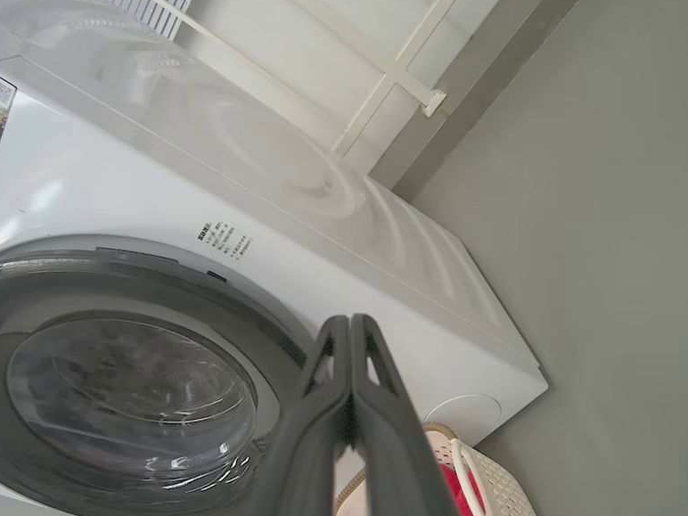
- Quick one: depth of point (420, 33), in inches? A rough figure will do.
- roughly 50 inches
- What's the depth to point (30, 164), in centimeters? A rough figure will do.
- roughly 38 centimeters
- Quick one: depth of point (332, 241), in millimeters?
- roughly 511 millimeters
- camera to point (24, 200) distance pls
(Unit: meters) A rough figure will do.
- roughly 0.39 meters
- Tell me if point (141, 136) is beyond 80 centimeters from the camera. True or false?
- false
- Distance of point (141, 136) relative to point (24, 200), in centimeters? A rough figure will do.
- roughly 12 centimeters
